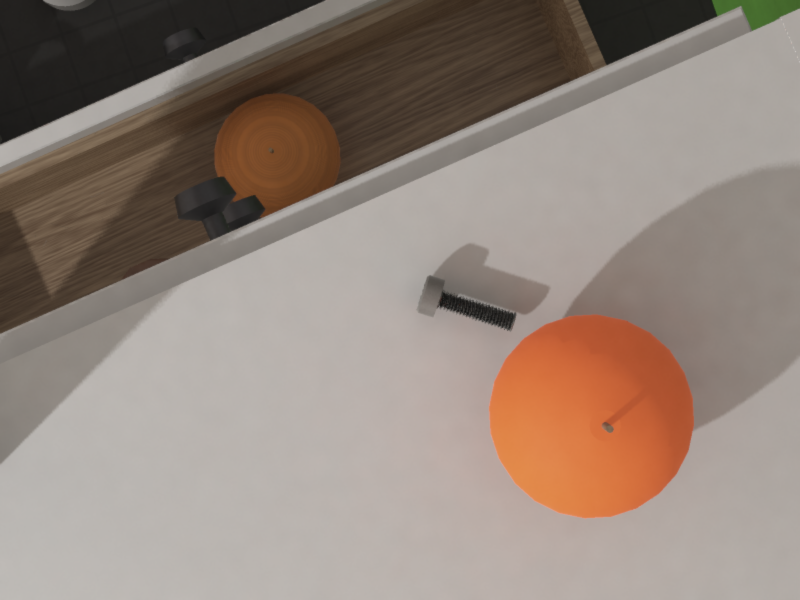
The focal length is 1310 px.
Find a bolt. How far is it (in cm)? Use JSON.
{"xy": [461, 305], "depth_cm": 49.9}
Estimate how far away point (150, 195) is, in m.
0.881
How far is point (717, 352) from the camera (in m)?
0.509
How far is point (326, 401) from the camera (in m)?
0.510
